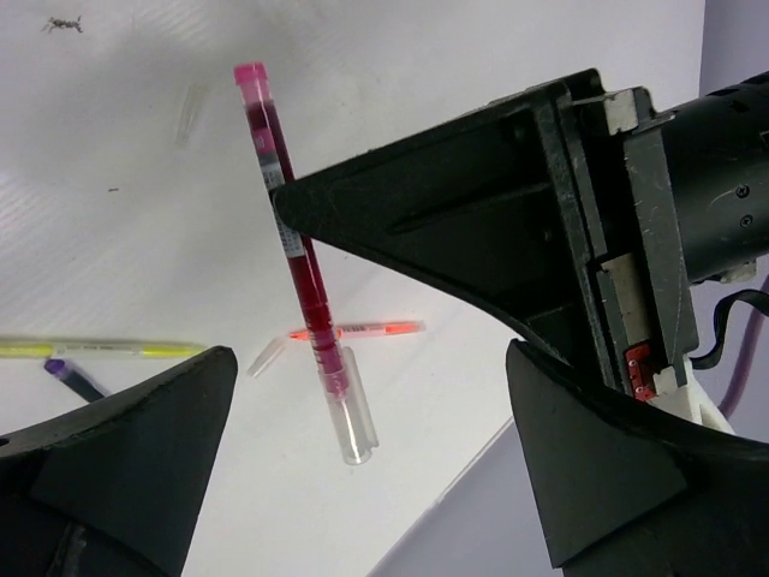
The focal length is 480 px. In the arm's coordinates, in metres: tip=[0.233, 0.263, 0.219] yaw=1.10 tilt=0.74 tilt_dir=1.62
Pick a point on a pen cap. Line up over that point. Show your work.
Pen cap: pixel (346, 415)
Going straight down, the gripper lands at: (332, 322)
Gap right in the picture ≈ -0.003 m
Gap up in the picture ≈ -0.033 m
Picture right, in the arm's axes = (cos(yaw), sin(yaw)) = (cos(1.10), sin(1.10)) = (0.454, 0.891)
Picture up, in the arm's axes = (-sin(yaw), cos(yaw)) = (-0.891, 0.454)
Move = gap right · picture right + gap up · picture up = -0.003 · (0.454, 0.891) + (-0.033) · (-0.891, 0.454) = (0.028, -0.018) m
Goal = tip + move = (0.233, 0.263) + (0.028, -0.018) = (0.261, 0.245) m
Length of the move = √(0.028² + (-0.018)²) = 0.033 m
Lined up already (within 0.02 m)? 0.033 ≥ 0.02, so no
